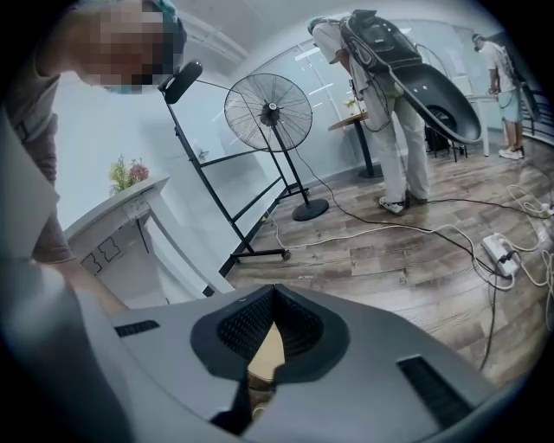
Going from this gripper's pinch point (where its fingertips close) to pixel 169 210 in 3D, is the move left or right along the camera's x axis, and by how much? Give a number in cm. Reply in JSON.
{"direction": "left", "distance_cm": 33.1}

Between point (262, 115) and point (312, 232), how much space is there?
1.101 m

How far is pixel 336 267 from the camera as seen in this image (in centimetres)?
64.7

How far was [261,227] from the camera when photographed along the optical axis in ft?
5.205

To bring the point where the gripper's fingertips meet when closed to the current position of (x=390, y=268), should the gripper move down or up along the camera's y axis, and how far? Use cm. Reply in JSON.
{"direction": "down", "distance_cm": 18.5}

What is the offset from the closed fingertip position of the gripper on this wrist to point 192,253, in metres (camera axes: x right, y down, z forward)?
(-0.274, 0.068, 0.278)

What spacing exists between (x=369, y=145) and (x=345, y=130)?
0.466 m

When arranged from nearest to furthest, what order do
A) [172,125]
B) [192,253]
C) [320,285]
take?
[192,253]
[320,285]
[172,125]

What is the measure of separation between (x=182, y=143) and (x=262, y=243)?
3.434ft

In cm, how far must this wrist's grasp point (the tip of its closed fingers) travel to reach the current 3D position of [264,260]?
93.0

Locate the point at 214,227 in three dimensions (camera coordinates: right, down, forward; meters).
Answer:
(-0.551, 0.084, 1.085)

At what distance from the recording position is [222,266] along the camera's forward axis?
3.467 feet

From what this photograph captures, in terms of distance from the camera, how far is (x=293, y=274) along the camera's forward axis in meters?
0.743

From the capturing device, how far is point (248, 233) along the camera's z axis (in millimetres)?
1429

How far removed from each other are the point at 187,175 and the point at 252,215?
827mm

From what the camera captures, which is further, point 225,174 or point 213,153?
point 225,174

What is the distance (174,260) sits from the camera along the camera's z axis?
0.733m

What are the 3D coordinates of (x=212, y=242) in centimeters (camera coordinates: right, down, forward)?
(-54.8, 21.4, 103.8)

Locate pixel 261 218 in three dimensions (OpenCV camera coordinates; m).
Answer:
(-0.197, 0.011, 1.682)

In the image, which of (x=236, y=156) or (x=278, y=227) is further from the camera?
(x=278, y=227)

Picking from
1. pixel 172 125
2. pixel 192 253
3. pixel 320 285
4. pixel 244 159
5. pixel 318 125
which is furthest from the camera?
pixel 318 125

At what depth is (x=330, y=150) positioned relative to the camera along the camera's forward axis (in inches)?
79.75

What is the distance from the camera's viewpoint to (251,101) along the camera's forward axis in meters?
0.917

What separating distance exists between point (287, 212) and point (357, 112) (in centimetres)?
161.5

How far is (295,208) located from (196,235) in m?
1.072

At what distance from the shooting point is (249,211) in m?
1.528

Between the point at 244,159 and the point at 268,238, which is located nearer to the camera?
the point at 268,238
